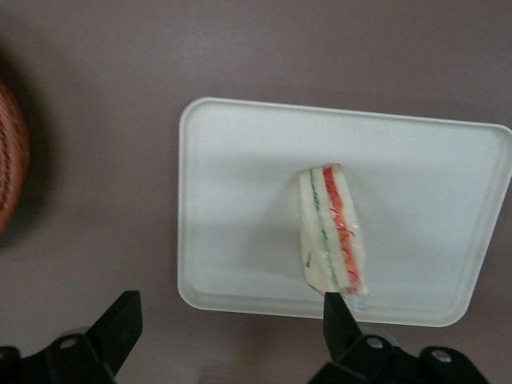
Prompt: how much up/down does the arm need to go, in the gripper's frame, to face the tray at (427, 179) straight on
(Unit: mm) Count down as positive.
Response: -38

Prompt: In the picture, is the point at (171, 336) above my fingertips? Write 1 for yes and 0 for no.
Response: 0

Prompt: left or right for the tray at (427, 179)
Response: right

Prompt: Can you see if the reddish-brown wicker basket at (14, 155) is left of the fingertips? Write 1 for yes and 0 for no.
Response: 1

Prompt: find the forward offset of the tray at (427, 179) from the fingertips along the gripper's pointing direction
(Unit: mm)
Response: 205

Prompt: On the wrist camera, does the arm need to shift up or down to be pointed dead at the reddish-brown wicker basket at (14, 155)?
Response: up

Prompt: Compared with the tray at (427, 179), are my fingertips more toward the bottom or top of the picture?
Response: bottom

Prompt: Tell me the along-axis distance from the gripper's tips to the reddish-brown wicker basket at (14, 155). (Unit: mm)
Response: 151

